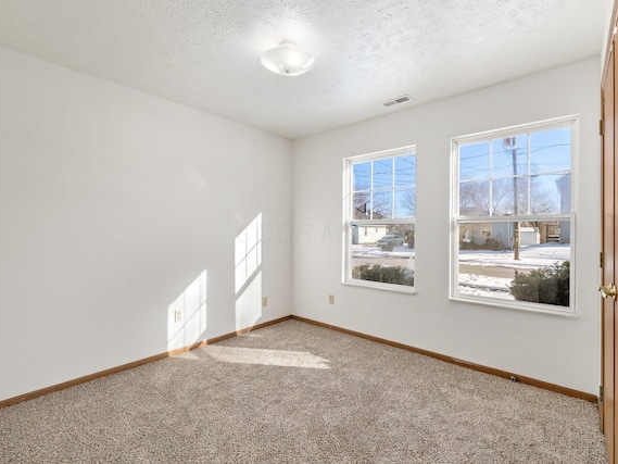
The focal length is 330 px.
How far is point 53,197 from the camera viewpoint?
8.11 ft

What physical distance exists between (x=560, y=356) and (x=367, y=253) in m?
1.98

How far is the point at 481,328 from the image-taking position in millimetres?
2917

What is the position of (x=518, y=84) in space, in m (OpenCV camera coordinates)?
(1.73, -1.22, 2.73)

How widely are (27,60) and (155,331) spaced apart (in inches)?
93.7

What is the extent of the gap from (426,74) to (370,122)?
1.07 m

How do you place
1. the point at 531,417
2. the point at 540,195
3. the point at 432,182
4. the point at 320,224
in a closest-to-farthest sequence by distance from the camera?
the point at 531,417, the point at 540,195, the point at 432,182, the point at 320,224

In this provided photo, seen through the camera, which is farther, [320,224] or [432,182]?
[320,224]

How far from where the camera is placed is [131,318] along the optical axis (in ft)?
9.57

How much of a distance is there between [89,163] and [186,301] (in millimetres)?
1536

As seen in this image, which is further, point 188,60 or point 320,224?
point 320,224

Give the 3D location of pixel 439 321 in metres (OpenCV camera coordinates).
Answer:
(1.25, 0.86, 3.18)

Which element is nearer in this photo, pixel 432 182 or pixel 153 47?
pixel 153 47

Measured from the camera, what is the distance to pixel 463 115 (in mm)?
3037

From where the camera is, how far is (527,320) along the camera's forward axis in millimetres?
2688

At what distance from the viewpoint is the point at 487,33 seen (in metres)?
2.14

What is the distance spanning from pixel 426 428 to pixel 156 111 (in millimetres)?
3378

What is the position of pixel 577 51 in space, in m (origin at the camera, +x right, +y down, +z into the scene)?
(1.89, -1.27, 2.34)

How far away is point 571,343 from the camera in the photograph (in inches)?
98.2

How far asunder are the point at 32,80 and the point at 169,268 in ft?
5.92

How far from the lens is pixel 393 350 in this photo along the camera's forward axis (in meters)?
3.39

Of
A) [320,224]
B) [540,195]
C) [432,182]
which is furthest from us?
[320,224]

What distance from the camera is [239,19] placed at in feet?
6.54
